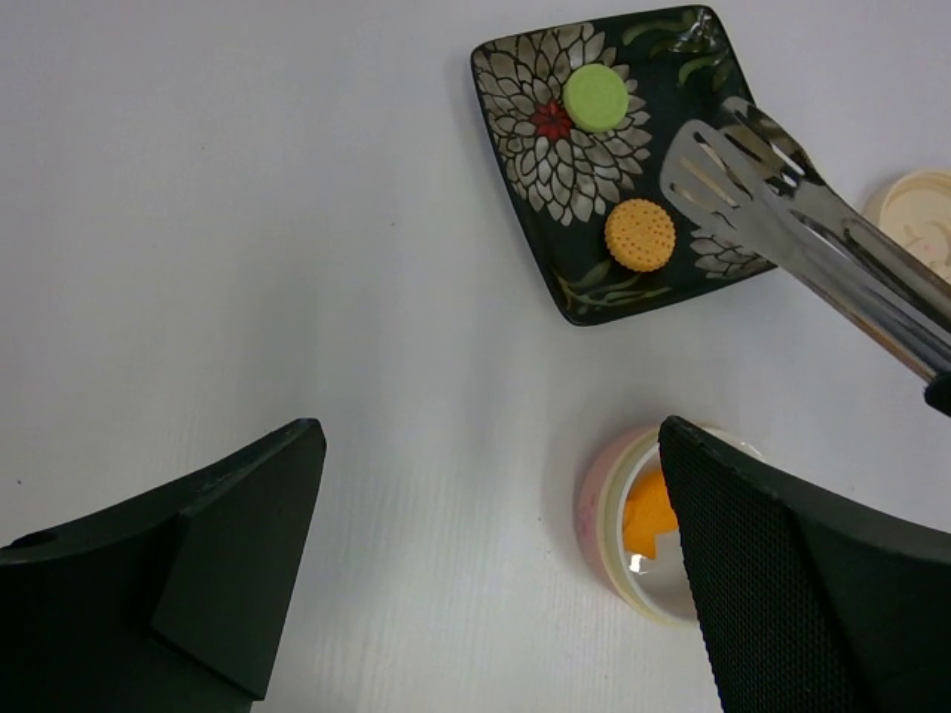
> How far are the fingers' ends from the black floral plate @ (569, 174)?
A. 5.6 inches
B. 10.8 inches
B
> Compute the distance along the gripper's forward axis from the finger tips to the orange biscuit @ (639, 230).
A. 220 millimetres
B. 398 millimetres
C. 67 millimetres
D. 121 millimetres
A
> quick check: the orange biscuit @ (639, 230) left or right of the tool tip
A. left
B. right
B
